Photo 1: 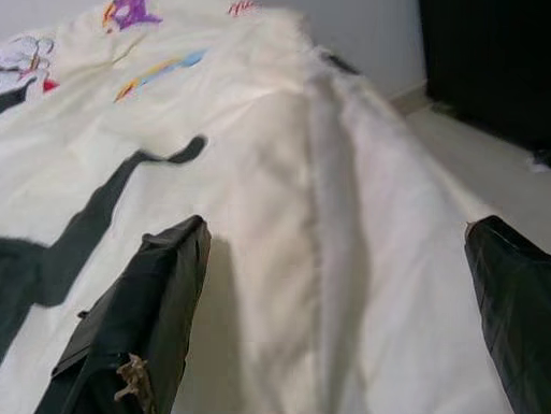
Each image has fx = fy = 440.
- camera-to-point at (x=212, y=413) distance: 9.8 centimeters
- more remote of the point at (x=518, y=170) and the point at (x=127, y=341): the point at (x=518, y=170)
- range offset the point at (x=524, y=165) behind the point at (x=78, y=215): 69.5 centimeters
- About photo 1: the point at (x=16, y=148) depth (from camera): 29.8 centimeters
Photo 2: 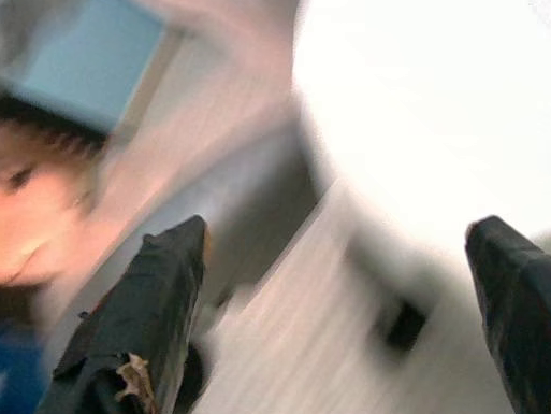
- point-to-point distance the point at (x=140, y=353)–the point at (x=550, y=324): 6.5 centimeters
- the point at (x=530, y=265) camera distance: 7.8 centimeters
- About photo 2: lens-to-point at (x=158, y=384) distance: 7.1 centimeters
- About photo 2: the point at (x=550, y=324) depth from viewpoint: 6.9 centimeters
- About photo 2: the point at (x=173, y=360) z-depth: 7.8 centimeters
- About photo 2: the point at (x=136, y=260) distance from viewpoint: 8.6 centimeters
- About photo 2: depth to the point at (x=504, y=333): 8.4 centimeters
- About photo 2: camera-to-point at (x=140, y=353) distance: 6.6 centimeters
